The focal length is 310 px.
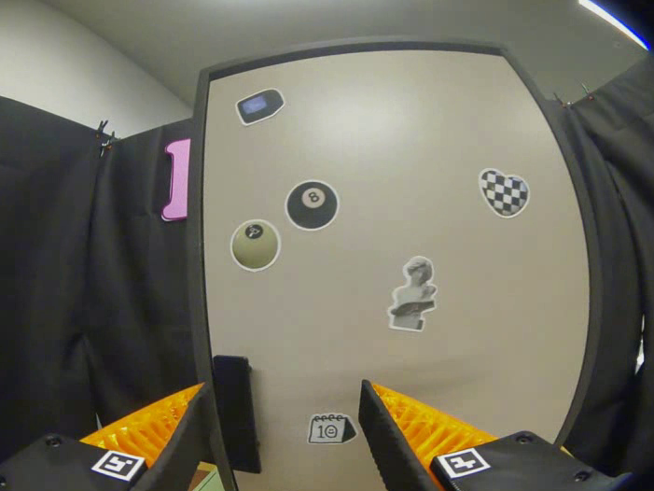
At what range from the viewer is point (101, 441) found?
0.197ft

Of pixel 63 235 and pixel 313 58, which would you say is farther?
pixel 63 235

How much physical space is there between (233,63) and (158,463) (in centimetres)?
42.3

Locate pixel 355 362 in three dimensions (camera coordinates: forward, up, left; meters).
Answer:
(0.225, -0.107, -0.026)

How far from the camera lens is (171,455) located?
6.5cm

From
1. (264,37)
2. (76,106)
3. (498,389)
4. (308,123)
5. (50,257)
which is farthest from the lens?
(264,37)

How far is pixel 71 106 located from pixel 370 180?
1.65 metres

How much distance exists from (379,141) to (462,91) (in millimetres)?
118

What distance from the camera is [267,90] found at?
0.28 metres

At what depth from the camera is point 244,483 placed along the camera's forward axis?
0.21m

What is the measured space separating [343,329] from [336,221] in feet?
0.33

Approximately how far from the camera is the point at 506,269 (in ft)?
0.71

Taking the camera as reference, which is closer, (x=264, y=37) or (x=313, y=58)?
(x=313, y=58)

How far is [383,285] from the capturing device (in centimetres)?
23.2

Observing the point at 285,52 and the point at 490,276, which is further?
the point at 285,52

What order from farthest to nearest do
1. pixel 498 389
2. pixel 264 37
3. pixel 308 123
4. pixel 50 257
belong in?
1. pixel 264 37
2. pixel 50 257
3. pixel 308 123
4. pixel 498 389

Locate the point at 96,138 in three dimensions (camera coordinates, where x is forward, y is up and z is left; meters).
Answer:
(0.940, 0.563, 0.975)

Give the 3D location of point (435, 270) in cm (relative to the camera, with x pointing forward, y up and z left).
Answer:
(22.6, -2.1, -8.7)

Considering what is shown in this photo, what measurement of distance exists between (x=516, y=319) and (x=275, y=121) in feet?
0.98

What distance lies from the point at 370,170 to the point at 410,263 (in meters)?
0.09

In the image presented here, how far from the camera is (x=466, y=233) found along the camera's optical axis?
0.23 meters

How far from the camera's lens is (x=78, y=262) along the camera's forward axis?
807 mm

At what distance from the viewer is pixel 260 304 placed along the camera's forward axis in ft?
0.80
